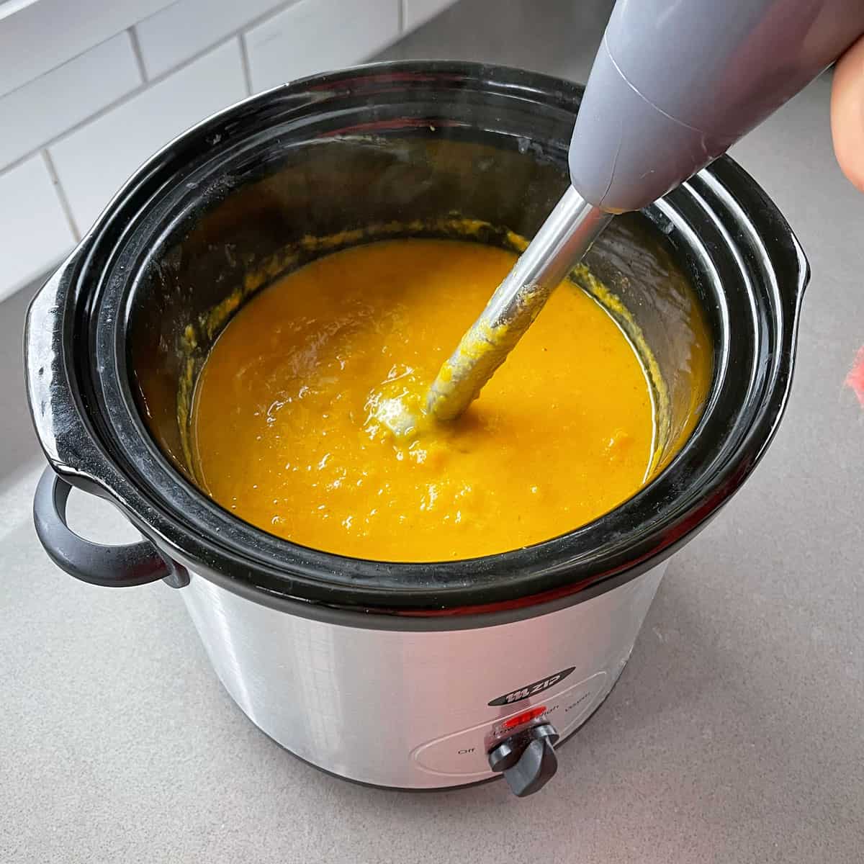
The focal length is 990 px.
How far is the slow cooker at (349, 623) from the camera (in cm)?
35.5
